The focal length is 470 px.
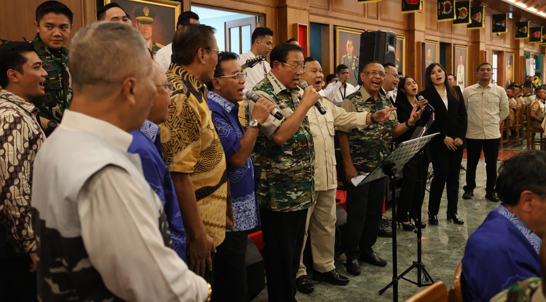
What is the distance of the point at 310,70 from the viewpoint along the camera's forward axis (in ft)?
11.3

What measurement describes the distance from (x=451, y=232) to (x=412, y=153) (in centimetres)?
180

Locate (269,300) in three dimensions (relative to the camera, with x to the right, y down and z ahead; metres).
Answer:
(-0.02, 0.85, 2.64)

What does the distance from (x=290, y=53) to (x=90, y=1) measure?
2.98 m

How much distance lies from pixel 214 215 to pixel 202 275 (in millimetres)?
243

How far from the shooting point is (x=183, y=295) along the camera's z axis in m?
0.93

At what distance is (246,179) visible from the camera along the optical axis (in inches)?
87.0

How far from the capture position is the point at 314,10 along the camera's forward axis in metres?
8.30

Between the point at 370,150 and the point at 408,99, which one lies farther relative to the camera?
the point at 408,99

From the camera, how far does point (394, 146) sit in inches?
226

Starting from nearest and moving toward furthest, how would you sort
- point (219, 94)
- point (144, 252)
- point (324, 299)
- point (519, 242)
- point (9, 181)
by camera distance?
1. point (144, 252)
2. point (519, 242)
3. point (9, 181)
4. point (219, 94)
5. point (324, 299)

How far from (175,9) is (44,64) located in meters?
3.33

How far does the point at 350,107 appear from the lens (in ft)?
12.1

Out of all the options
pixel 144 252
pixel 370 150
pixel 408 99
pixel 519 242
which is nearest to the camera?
pixel 144 252

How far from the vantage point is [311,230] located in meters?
3.25

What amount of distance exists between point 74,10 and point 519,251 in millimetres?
4577

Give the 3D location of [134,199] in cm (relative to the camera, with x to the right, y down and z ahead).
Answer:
(-25, 9, 85)

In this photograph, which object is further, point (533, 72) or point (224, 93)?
point (533, 72)

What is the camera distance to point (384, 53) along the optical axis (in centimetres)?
679

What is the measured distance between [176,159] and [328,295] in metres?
1.79

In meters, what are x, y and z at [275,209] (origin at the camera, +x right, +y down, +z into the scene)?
(0.02, 0.32, 2.55)

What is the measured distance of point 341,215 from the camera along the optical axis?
12.3 feet

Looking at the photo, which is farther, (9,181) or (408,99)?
(408,99)
